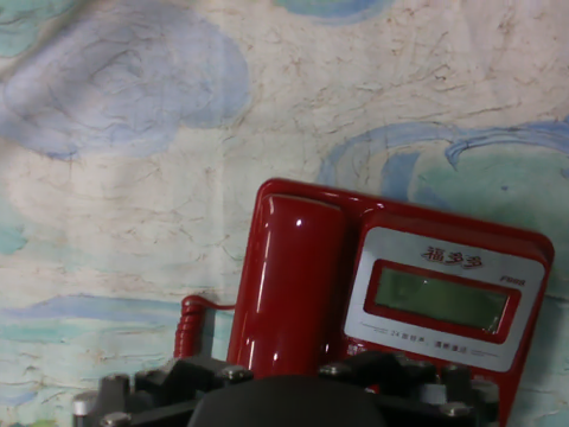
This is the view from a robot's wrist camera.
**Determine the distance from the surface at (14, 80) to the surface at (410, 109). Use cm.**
Estimated: 24.7 centimeters.

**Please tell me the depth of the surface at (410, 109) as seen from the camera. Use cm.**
33.3 centimeters, roughly.

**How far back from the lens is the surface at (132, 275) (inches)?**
It's roughly 14.0 inches from the lens.

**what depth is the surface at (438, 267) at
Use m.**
That's 0.276 meters.

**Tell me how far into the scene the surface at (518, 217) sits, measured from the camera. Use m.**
Depth: 0.330 meters.

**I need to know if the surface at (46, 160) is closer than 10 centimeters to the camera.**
No

